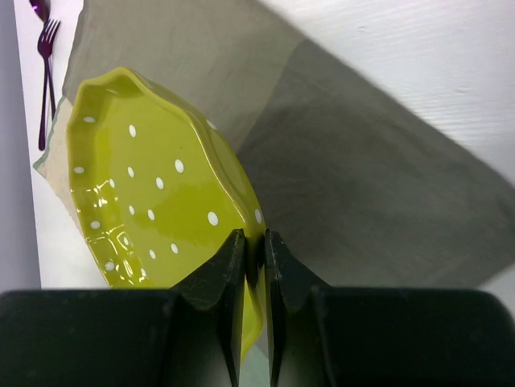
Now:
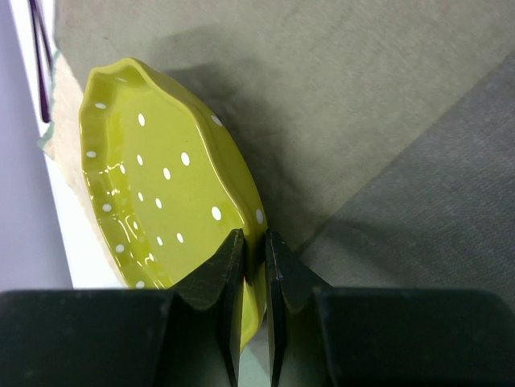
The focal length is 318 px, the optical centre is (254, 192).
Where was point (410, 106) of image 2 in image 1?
[255, 104]
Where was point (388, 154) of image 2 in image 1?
[250, 125]
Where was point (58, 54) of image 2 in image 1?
[63, 99]
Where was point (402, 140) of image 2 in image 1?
[254, 118]
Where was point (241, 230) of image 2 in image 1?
on the gripper
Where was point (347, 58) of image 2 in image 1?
[232, 88]
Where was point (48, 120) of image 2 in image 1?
[44, 148]
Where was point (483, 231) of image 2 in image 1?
[284, 149]
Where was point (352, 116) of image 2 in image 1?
[236, 112]
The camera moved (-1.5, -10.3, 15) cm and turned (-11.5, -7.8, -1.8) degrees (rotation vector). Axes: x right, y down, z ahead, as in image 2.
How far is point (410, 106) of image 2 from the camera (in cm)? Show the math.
In image 1: (255, 104)
Lens distortion: small
Corrected for the turn = (255, 104) rotated by (11.5, 7.8, 1.8) degrees = (305, 29)
Disparity in x = 305 - 410 = -105 px
Pixels from centre = 305 - 254 = 51 px
Depth = (focal length * move right - pixels from centre * move ahead) / disparity = (318 * (-1.5) - 51 * 15) / (-105) = (-477 - 765) / (-105) = -1242 / (-105) = 11.8 cm
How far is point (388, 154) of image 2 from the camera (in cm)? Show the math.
In image 1: (250, 125)
Lens distortion: small
Corrected for the turn = (250, 125) rotated by (11.5, 7.8, 1.8) degrees = (298, 54)
Disparity in y = 54 - 154 = -100 px
Pixels from centre = 54 - 192 = -138 px
Depth = (focal length * move down - pixels from centre * move ahead) / disparity = (318 * (-10.3) - (-138) * 15) / (-100) = (-3275.4 - (-2070)) / (-100) = -1205.4 / (-100) = 12.1 cm
